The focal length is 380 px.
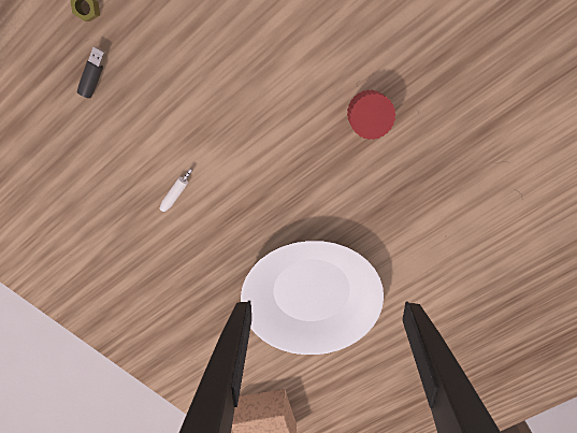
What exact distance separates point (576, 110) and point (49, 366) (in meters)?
2.101

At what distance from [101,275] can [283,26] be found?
0.977 ft

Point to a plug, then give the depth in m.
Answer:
(175, 191), 0.342 m

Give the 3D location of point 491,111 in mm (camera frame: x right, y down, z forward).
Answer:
(173, -90, 311)

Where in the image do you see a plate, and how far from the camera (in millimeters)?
[313, 298], 400 millimeters

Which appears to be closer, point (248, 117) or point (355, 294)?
point (248, 117)

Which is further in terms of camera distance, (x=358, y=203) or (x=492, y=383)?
(x=492, y=383)

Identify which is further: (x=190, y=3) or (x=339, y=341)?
(x=339, y=341)

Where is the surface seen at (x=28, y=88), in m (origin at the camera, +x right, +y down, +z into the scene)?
(-0.209, -0.103, 0.313)

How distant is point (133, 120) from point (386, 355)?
364 mm

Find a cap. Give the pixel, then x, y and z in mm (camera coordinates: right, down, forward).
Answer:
(371,114), at (66, -81, 295)

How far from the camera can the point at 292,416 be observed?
48.3cm

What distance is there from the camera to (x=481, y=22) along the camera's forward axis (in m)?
0.281

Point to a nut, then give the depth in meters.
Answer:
(77, 8), 0.281 meters

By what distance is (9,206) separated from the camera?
36.3cm

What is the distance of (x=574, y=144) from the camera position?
322 mm

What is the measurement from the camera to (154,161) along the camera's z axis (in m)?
0.339

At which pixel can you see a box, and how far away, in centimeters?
(264, 424), 44.3 centimeters

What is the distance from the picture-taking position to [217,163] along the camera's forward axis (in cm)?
33.9

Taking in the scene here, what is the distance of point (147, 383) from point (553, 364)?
48.8 centimetres

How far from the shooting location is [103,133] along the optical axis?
1.078ft

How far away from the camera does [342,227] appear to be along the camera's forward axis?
36.5 cm
